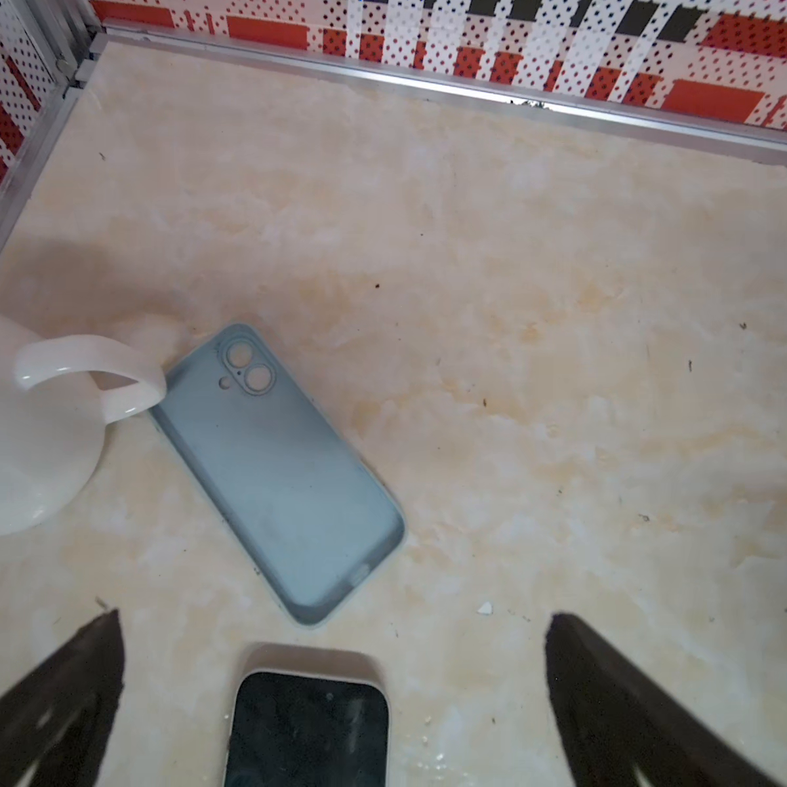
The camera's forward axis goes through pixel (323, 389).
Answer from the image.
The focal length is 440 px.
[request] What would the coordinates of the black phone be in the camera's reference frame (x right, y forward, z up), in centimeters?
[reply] [-1.2, 20.0, -14.3]
